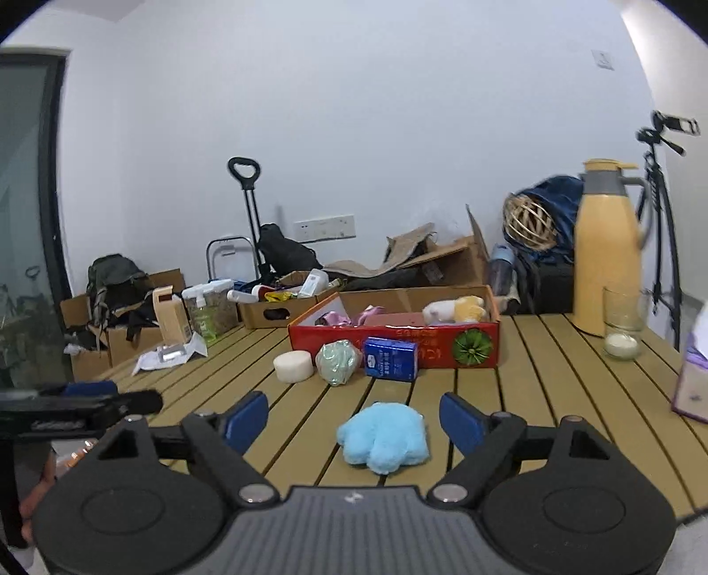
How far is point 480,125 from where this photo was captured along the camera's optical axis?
98.9cm

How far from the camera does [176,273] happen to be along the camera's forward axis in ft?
5.076

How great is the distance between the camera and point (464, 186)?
3.546 feet

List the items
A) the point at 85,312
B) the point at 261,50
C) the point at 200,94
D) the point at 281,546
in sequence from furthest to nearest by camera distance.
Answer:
the point at 85,312, the point at 200,94, the point at 261,50, the point at 281,546

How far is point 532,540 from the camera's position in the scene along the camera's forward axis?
0.038 meters

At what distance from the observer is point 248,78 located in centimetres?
115.3

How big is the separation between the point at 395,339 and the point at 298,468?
0.751 feet

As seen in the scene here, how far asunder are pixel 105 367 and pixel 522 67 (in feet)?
6.851

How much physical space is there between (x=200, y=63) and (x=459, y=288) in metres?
1.706

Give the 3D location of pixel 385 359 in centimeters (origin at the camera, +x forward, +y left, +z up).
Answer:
(45.3, -4.1, -5.7)

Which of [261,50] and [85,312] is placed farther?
[85,312]

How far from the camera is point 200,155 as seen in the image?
1.333 meters

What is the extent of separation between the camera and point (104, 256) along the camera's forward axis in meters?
1.431

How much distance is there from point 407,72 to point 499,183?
0.560m

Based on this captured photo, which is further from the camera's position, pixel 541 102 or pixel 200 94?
pixel 200 94

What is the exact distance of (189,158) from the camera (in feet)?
4.436

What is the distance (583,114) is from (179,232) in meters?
1.919

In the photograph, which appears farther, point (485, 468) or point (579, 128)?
point (579, 128)

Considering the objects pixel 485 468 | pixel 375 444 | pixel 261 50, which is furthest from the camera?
pixel 261 50

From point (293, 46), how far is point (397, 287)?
1224 mm

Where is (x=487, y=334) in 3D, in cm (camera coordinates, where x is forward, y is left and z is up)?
(42.4, -17.9, -2.1)

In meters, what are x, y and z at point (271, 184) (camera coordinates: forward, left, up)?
(1.293, 0.363, 0.575)

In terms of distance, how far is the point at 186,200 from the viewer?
1.425 meters
